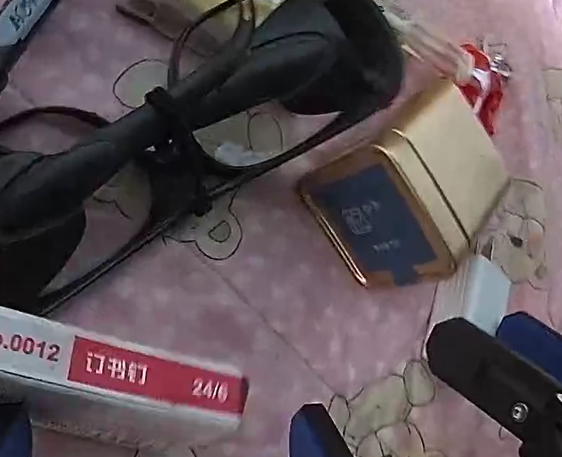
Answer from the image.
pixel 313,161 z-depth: 184 millimetres
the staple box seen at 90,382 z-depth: 98 millimetres
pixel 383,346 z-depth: 185 millimetres
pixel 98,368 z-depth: 100 millimetres
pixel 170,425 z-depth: 111 millimetres
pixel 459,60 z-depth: 224 millimetres
